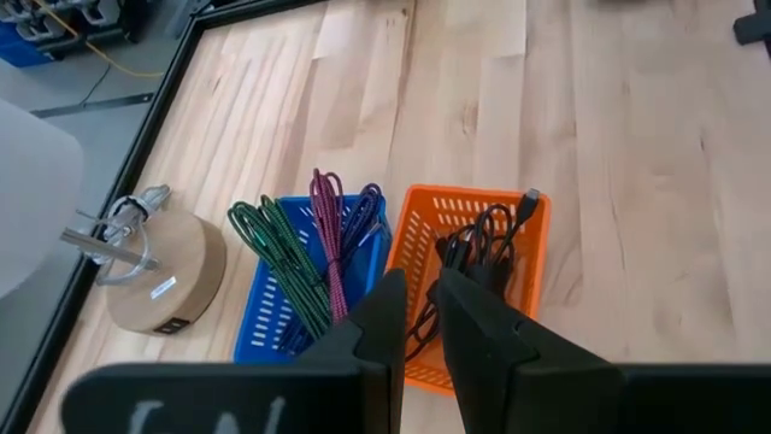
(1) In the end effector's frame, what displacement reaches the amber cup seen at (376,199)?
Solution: I can't find the amber cup in this picture.
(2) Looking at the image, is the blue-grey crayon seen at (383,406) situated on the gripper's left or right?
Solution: There isn't a blue-grey crayon in this view.
